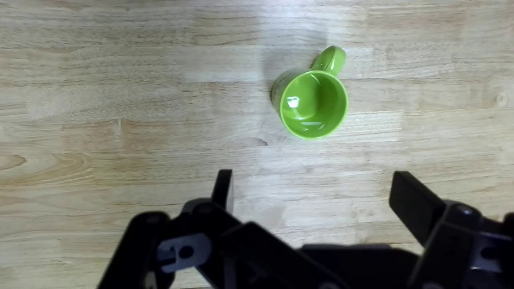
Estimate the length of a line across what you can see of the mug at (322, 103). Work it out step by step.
True size ≈ 8.7 cm
Edges: (303, 69), (336, 128)
Size in the image = √((336 - 303)² + (128 - 69)²) = 68 px
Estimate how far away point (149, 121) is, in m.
0.448
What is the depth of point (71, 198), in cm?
47.9
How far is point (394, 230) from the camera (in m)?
0.540
